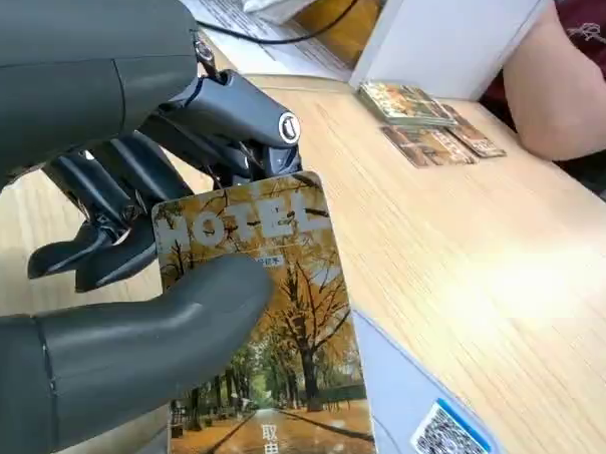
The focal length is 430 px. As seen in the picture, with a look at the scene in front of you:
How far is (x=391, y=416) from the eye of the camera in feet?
0.468

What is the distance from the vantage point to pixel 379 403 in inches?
5.69

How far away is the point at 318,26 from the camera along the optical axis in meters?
0.433

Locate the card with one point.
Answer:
(271, 312)

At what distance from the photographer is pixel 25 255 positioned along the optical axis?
0.149 metres

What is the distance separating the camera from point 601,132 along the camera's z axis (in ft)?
1.432

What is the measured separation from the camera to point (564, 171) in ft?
1.543

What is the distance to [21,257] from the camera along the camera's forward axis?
14.8 cm

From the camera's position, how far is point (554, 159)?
47.2 centimetres
